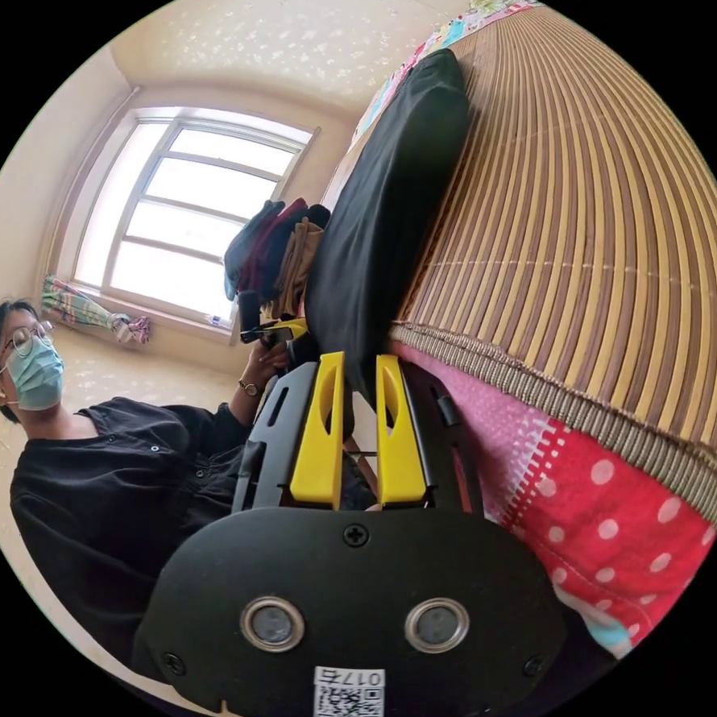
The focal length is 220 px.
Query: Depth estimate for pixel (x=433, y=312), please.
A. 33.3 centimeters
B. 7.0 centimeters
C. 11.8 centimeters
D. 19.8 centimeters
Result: C
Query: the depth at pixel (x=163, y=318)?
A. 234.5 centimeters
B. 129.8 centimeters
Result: B
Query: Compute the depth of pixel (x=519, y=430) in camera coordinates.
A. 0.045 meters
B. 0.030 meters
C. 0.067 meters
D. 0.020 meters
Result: C
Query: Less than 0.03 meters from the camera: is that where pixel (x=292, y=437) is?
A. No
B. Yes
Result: A
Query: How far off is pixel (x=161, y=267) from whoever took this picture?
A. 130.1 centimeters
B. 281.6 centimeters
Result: A
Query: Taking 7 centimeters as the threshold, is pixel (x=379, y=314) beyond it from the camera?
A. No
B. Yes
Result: B
